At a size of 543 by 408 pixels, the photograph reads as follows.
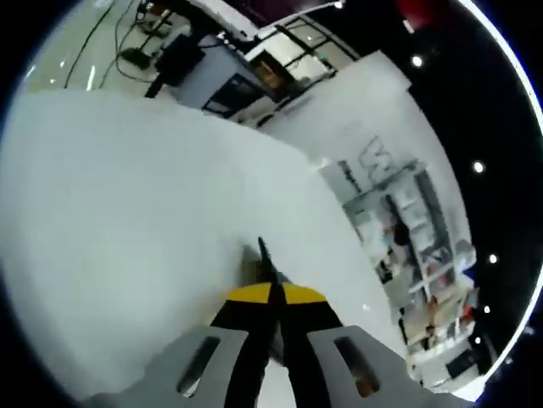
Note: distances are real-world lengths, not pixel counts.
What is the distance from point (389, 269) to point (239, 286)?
8.569ft

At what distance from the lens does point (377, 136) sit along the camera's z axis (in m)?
2.157

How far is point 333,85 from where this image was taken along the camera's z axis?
206.9 centimetres

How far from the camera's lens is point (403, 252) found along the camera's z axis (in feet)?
7.673

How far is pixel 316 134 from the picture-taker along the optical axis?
2403mm

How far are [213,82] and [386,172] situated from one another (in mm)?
2542

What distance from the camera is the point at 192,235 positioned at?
0.140 metres

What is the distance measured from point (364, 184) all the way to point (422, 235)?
1.140 metres

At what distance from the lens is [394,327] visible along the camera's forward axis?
0.725m

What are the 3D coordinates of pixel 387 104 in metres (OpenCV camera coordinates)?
(1.600, -1.438, 1.935)

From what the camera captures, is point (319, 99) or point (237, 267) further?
point (319, 99)

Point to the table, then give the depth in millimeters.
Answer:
(153, 212), 117 millimeters

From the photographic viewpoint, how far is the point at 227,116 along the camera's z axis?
211.6cm

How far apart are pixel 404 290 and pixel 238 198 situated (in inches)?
112.43

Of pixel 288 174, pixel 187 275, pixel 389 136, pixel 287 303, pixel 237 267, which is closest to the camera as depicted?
pixel 287 303

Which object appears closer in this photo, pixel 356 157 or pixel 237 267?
pixel 237 267

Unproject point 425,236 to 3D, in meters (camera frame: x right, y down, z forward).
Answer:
(1.921, 0.413, 1.703)

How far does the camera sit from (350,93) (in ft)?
6.714
